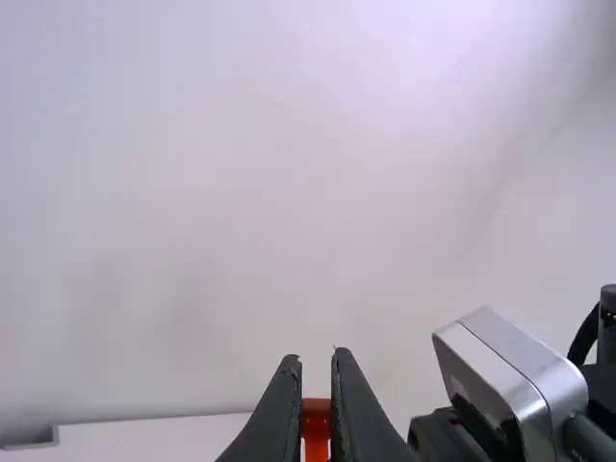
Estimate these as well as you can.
Operator: Depth check: which is nearer the camera, the surface at [204, 337] or the surface at [103, 142]?
Robot: surface at [103, 142]
Operator: Tell me how far into the scene the surface at [255, 38] sits, measured from the camera. In inches, please. Number only.
Robot: 17.9
Operator: Estimate depth: the surface at [106, 370]. In inches, please. Number only.
Robot: 21.5
Operator: What's the camera depth reading for the surface at [152, 431] (inches)? Number only.
Robot: 23.7
